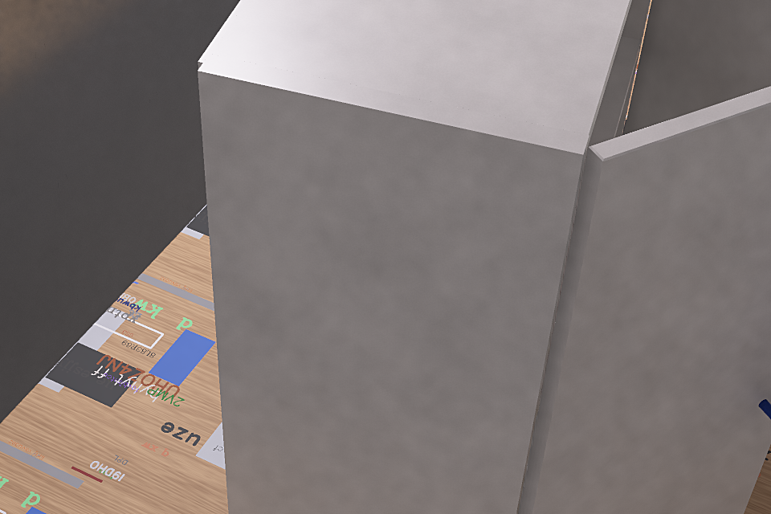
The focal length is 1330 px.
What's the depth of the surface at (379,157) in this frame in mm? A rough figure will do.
approximately 767 millimeters
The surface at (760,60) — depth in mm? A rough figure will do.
approximately 1097 millimeters
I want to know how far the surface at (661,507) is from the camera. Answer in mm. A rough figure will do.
approximately 1051 millimeters
